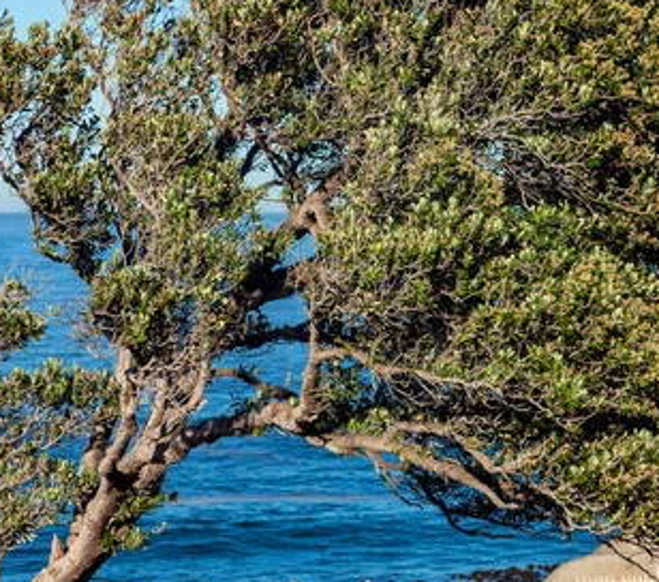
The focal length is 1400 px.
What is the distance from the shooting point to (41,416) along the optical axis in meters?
17.9

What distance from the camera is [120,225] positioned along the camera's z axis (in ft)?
56.2

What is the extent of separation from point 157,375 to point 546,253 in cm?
495

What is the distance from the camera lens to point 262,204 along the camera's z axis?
17294 mm

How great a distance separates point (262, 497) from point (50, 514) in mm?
59394

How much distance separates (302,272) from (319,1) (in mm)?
3579

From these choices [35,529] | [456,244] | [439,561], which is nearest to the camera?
[456,244]

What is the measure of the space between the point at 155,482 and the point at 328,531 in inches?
2060

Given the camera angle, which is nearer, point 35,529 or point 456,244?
point 456,244

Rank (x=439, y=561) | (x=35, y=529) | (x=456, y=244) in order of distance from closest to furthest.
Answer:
(x=456, y=244) → (x=35, y=529) → (x=439, y=561)

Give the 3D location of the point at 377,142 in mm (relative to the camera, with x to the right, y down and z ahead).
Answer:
(541, -1673, 15813)

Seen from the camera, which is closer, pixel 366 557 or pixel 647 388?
pixel 647 388

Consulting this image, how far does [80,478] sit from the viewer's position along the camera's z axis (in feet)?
59.5

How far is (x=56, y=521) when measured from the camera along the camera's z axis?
18.1 metres

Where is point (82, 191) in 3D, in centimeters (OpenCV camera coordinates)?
(-301, -121, 1704)

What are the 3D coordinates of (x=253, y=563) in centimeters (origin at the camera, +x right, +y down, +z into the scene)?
(-345, 1238, 6328)

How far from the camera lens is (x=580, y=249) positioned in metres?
16.9

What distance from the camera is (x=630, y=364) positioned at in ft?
50.6

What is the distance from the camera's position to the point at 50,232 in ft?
56.7

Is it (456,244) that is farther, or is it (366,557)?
(366,557)

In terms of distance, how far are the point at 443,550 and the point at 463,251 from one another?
53.3 meters

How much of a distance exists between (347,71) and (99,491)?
6.21 metres

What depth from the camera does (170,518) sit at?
239ft
